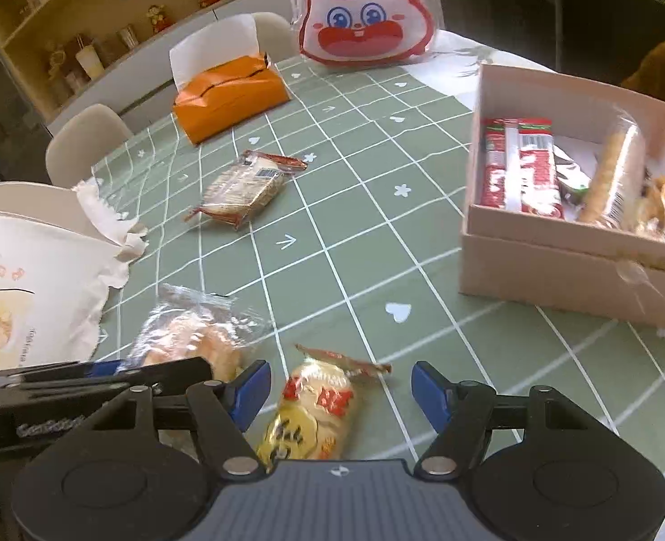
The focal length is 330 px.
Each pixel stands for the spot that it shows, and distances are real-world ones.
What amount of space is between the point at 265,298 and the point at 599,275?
20.8 cm

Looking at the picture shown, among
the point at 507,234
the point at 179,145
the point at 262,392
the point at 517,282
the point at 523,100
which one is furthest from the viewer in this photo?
the point at 179,145

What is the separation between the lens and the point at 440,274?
203 millimetres

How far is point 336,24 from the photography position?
0.390 metres

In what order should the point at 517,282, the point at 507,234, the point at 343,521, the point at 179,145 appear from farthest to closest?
the point at 179,145
the point at 517,282
the point at 507,234
the point at 343,521

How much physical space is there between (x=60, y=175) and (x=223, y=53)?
1.047 meters

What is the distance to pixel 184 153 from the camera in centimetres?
43.7

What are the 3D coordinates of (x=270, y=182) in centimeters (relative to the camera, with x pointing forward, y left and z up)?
(28.6, 5.5, 7.7)

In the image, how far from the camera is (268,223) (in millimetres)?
278

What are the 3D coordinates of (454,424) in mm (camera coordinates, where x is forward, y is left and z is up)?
(68, -28, -35)

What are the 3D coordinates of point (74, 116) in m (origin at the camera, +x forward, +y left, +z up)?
(0.952, 1.051, 0.641)

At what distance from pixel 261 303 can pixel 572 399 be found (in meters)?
0.205

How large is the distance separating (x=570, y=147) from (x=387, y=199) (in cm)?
18.3

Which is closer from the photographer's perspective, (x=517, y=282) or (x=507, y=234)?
(x=507, y=234)

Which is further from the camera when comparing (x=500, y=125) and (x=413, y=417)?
(x=500, y=125)

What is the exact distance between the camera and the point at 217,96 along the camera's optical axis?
39.6cm

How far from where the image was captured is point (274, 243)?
0.859ft

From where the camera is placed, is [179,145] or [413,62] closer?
[413,62]

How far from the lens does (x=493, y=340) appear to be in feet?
0.547

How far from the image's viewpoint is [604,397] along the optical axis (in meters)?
0.125

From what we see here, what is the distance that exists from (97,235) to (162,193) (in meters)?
0.101

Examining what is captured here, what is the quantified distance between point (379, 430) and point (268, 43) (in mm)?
1009

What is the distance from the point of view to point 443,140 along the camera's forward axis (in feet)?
0.931
